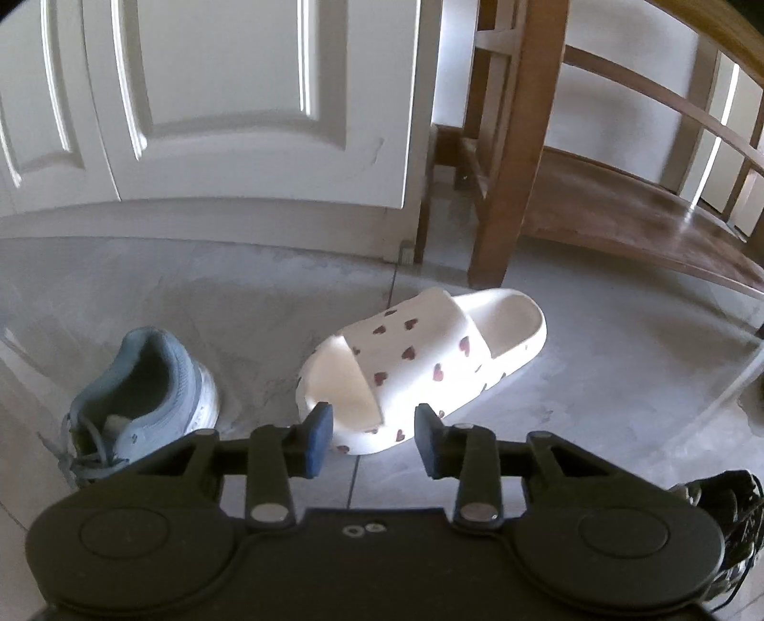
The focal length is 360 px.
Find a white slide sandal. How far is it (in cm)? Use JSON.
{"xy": [420, 363], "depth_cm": 24.2}
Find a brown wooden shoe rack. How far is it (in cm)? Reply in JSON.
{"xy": [621, 225], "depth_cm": 34.3}
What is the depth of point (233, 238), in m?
0.432
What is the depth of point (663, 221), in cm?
37.7
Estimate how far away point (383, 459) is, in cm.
25.6
